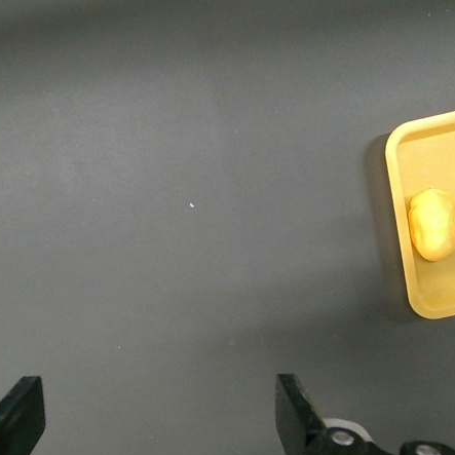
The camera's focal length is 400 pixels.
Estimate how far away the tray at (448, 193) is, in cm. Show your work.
Actual span ~ 26.5 cm
Edge pixels: (448, 113), (448, 315)
Apparent span = 315 - 113 = 202 px
Distance = focal length * actual span / apparent span = 400 * 26.5 / 202 = 52.5 cm
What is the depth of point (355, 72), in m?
0.520
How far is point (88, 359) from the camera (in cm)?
56.6
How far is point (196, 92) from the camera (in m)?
0.524
